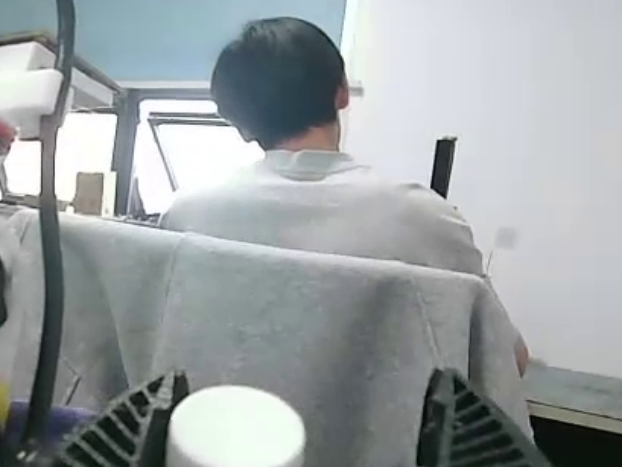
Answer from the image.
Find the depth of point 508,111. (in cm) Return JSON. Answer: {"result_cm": 178.7}
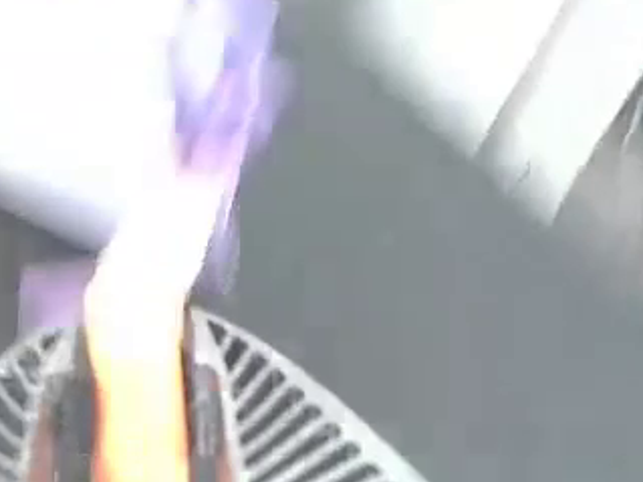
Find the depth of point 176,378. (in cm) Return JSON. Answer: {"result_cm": 12.8}
